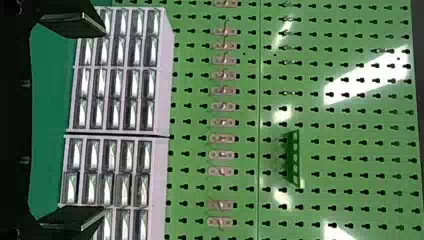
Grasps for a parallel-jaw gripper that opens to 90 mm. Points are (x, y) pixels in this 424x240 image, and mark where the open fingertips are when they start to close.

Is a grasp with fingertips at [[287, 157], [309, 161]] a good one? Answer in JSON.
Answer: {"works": true}

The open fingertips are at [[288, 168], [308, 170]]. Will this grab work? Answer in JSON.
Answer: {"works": true}

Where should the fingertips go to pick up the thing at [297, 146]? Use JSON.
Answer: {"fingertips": [[287, 149], [310, 150]]}

